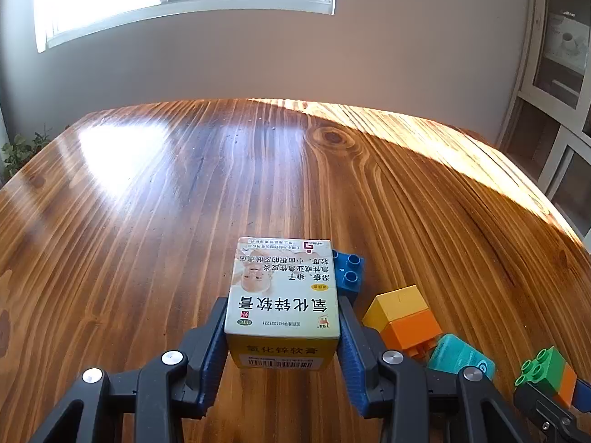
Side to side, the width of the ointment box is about 1.7 in.
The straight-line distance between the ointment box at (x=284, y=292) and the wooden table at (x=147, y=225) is 7.1 in.
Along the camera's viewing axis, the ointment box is 4.2 in out.
